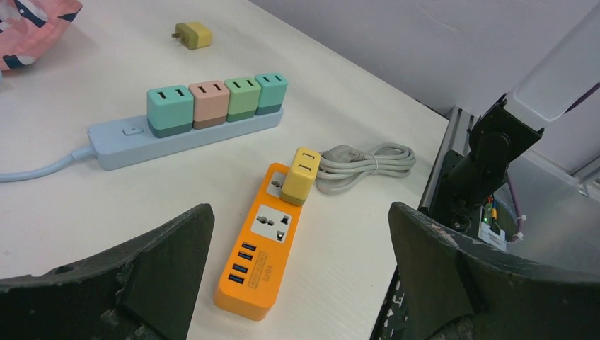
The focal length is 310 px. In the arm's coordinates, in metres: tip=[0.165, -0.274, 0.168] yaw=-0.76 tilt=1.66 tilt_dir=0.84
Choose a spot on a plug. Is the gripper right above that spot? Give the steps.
Plug: pixel (192, 33)
Spot straight below the gripper: (251, 311)
Offset right in the image ≈ -0.145 m
Offset up in the image ≈ 0.408 m
Image right, in the arm's axes = (cos(yaw), sin(yaw)) = (cos(-0.76), sin(-0.76)) = (0.725, -0.689)
Image up, in the arm's axes = (-sin(yaw), cos(yaw)) = (0.689, 0.725)
Move = offset right · image right + offset up · image up = -0.145 · (0.725, -0.689) + 0.408 · (0.689, 0.725) = (0.176, 0.396) m
Target = tip + move = (0.165, -0.274) + (0.176, 0.396) = (0.341, 0.122) m
Length of the move = √(0.176² + 0.396²) = 0.433 m
Lined up (within 0.02 m)? 0.433 ≥ 0.02, so no
